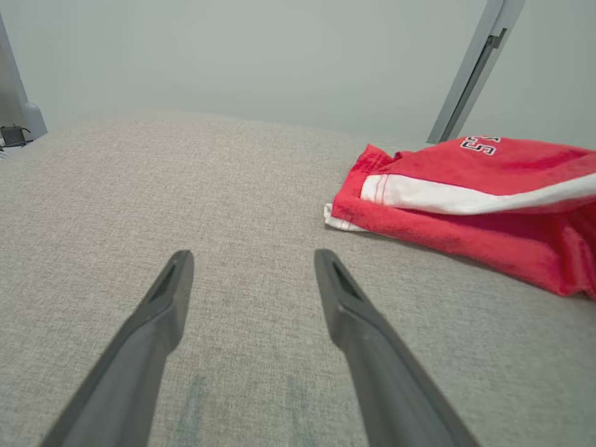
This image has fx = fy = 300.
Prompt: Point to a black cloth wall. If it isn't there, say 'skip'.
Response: skip

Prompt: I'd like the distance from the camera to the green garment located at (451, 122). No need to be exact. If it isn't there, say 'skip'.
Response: skip

